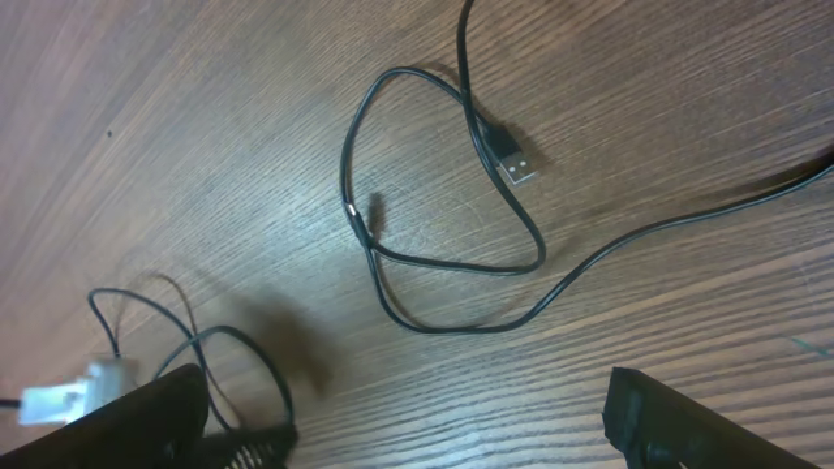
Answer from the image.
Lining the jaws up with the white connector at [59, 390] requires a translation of 20.7 centimeters left and 11.3 centimeters down.
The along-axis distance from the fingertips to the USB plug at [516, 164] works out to 12.2 centimeters.
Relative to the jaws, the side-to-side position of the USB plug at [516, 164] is 4.8 centimeters right.
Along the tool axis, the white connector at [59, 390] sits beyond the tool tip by 11.1 centimeters.
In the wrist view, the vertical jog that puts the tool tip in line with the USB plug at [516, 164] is 1.8 centimeters up.
